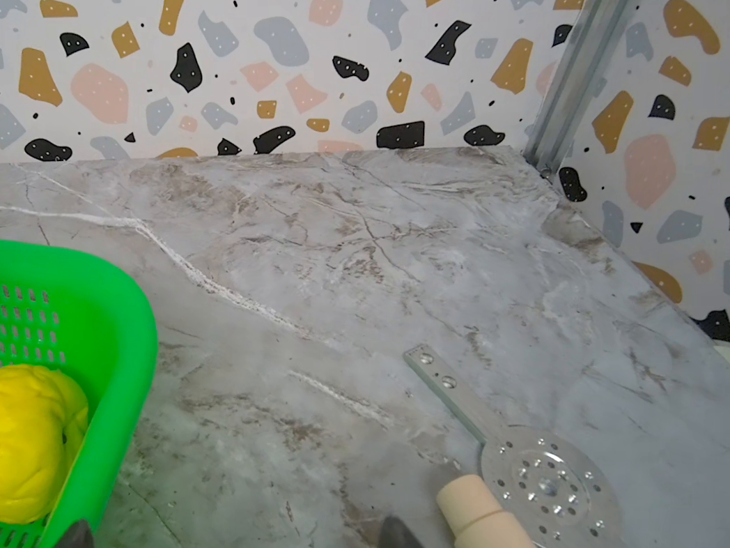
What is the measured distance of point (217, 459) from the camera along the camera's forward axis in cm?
25.0

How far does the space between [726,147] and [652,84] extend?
0.091 meters

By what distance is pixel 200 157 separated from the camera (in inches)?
19.90

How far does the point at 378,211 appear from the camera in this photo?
0.458 meters

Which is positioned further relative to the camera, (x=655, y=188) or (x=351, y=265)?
(x=655, y=188)

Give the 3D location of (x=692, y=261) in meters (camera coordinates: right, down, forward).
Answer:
(0.271, -0.010, 0.500)

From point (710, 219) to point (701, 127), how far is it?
73 millimetres

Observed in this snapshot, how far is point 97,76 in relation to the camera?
420 millimetres

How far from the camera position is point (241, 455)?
0.255 metres

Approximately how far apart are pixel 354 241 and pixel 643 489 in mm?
236

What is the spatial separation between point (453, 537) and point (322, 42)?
0.418m

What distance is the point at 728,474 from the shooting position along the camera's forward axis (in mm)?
324

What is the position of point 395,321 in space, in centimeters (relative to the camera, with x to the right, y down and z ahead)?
(1.8, 3.3, 35.8)

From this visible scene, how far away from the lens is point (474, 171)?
0.541 metres

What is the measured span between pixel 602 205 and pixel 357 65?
29.5 centimetres

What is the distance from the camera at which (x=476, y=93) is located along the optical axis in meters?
0.569

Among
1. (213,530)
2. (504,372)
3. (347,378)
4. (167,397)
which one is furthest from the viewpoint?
(504,372)

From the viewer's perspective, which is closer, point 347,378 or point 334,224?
point 347,378

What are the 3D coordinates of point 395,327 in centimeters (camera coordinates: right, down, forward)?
(1.8, 3.6, 35.5)

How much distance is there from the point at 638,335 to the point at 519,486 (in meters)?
0.171

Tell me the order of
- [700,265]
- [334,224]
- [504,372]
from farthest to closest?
[700,265] > [334,224] > [504,372]

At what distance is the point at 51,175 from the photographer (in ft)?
1.346

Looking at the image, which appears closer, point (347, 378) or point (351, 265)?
point (347, 378)
